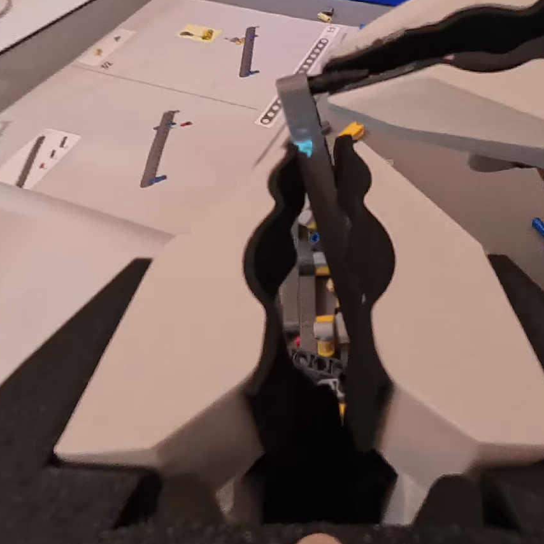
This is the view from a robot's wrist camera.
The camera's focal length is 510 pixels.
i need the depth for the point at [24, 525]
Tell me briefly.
Looking through the camera, the point at [24, 525] is about 64 mm away.
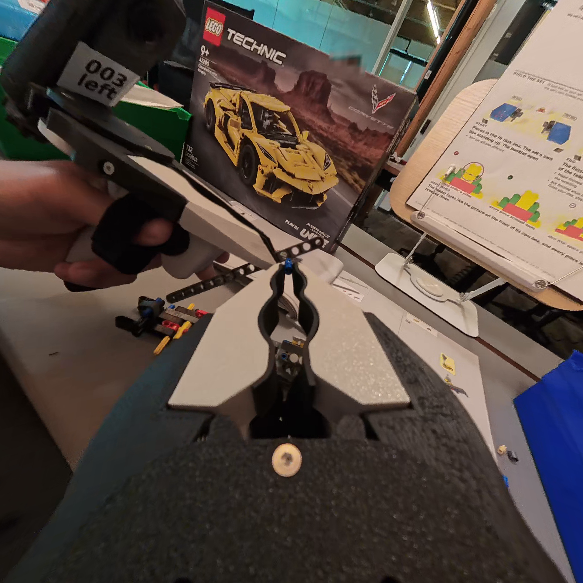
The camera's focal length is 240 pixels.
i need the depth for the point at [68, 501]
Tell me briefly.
Looking through the camera, the point at [68, 501] is about 47 mm away.
